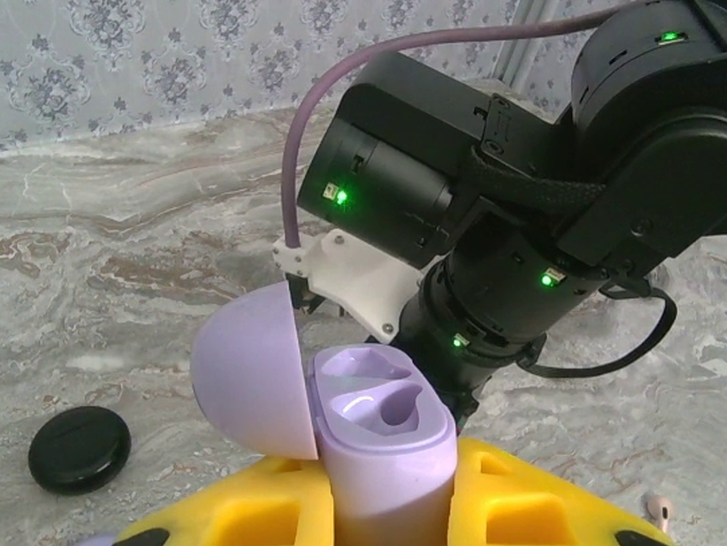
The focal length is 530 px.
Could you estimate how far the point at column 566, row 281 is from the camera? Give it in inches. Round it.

8

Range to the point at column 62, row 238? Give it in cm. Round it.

41

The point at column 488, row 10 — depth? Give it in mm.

761

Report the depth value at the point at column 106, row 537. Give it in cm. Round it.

26

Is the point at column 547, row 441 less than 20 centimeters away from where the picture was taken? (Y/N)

N

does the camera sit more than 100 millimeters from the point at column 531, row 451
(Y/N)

Y

